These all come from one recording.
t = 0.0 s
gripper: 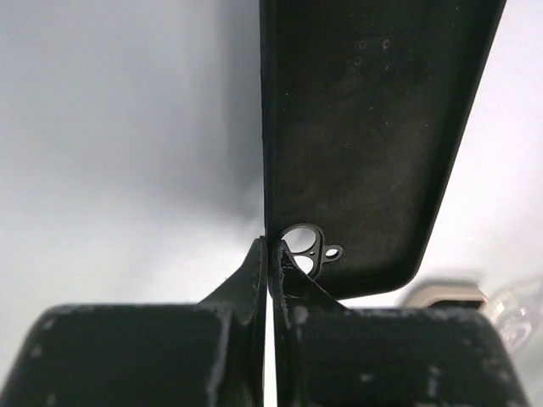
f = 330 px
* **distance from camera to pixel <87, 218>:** 13 centimetres.
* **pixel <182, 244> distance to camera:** 16 centimetres.
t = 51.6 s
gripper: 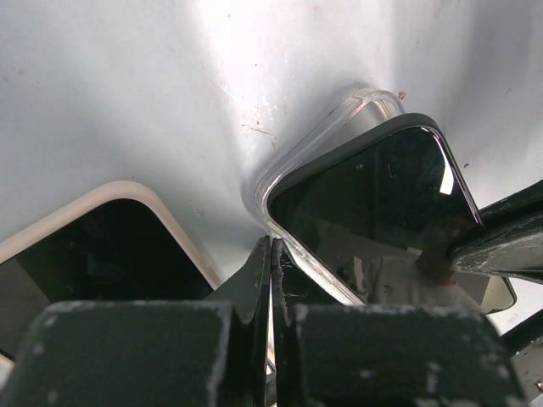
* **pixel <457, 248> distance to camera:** 15 centimetres.
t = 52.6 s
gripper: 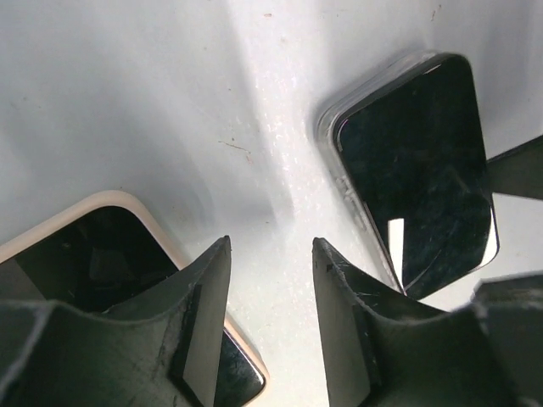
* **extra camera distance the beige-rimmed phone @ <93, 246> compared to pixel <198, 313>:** 4 centimetres.
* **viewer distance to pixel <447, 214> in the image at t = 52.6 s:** 19 centimetres.
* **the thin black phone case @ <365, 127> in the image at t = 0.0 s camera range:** 13 centimetres.
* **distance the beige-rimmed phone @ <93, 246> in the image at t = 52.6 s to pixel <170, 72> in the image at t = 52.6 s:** 7 centimetres.
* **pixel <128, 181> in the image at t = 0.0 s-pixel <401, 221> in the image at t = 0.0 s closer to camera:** Pixel <128, 181> in the image at t = 0.0 s.
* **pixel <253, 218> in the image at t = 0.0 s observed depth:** 16 centimetres.
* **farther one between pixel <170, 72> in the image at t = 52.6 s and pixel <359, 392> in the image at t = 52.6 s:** Pixel <170, 72> in the image at t = 52.6 s.
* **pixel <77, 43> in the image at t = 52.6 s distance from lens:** 11 centimetres.
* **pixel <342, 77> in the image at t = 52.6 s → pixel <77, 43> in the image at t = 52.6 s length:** 11 centimetres.
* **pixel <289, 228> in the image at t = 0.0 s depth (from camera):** 14 centimetres.
